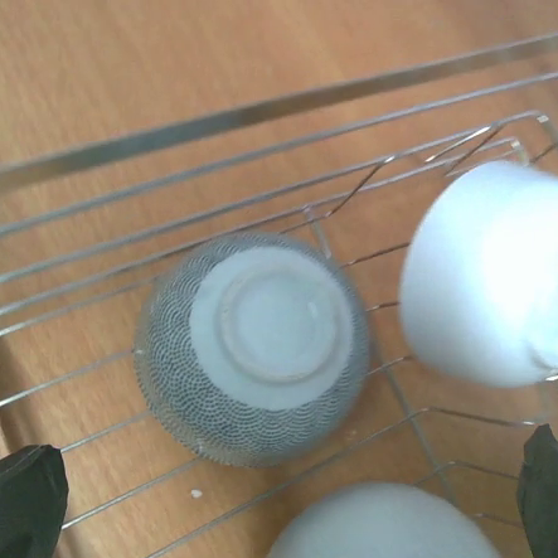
Prompt: If the camera pans steadily, which direction, right or left, keeps the white bowl seen at (506, 271) in view the longest?
Response: right

Prompt: If an object at the centre and the pale bowl seen at (387, 548) were listed from left to right, would the pale bowl seen at (387, 548) be listed before or after the centre object?
Response: after

